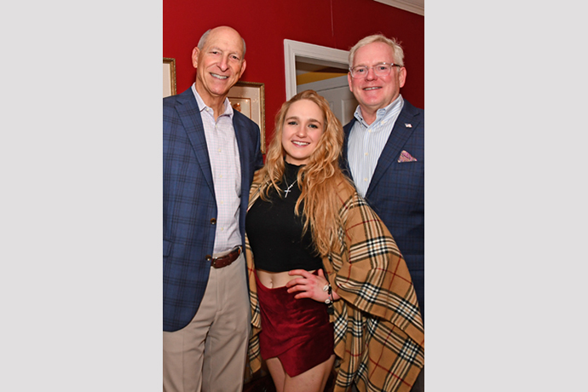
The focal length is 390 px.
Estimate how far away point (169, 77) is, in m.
2.246
